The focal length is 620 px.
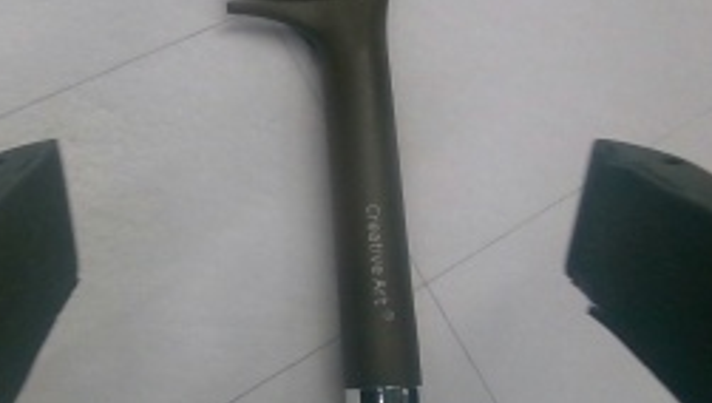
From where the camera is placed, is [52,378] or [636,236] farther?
[52,378]

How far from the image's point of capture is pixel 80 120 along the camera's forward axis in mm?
158

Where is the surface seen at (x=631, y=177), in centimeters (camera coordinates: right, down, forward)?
(3.7, -0.3, 9.0)

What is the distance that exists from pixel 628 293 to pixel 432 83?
0.111 meters

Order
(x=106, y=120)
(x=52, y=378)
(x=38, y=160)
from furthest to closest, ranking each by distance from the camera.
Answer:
(x=106, y=120) → (x=52, y=378) → (x=38, y=160)

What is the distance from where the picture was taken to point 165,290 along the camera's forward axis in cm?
15.3

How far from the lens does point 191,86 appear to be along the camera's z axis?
169mm

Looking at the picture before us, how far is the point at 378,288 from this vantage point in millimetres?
152

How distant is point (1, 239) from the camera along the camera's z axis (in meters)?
0.075

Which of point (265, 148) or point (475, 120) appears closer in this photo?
point (265, 148)

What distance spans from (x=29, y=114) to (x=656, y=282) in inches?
5.77

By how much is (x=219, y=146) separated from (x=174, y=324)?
5.0cm

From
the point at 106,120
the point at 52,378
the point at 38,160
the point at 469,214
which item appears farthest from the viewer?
the point at 469,214

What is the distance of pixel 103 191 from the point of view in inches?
6.09

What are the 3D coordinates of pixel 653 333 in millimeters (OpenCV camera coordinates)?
(40, 18, 88)

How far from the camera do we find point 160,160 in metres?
0.161

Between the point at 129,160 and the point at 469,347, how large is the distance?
0.346 ft

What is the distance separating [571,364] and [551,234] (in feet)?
0.124

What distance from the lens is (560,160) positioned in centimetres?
19.6

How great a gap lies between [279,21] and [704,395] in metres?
0.140

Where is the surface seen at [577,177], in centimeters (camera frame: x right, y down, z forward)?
(6.6, -0.7, 19.7)

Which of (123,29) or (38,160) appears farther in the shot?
(123,29)

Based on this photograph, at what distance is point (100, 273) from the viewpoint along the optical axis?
149mm
